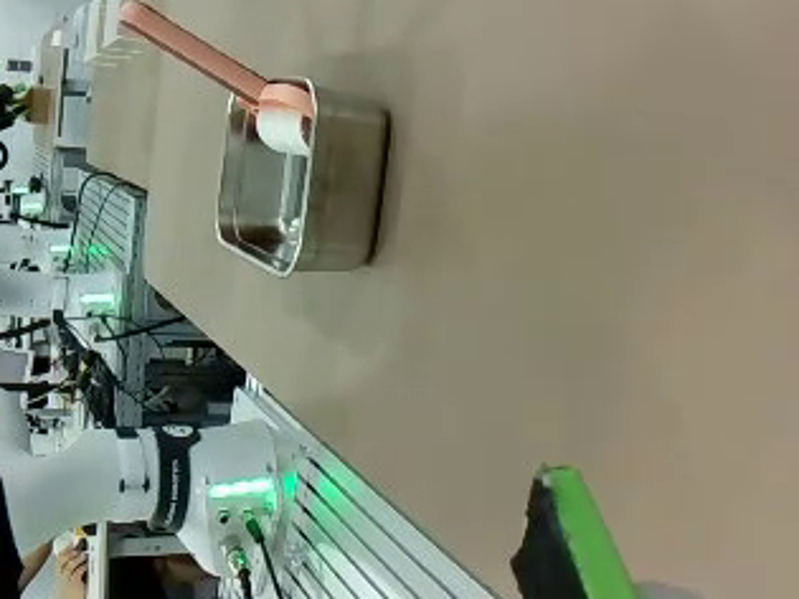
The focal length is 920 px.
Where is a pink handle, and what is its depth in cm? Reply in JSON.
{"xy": [145, 21], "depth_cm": 57.9}
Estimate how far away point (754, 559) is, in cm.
28.8
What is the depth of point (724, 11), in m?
0.322
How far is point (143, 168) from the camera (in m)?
2.280
